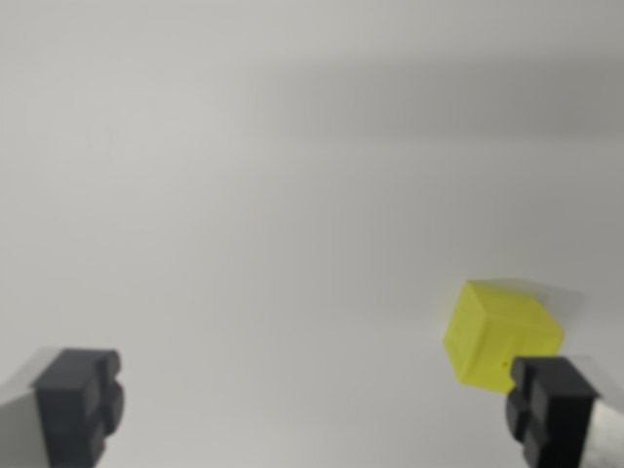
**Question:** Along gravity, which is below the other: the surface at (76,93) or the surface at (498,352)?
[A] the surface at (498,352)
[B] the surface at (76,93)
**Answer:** B

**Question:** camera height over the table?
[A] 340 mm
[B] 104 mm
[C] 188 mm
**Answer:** A

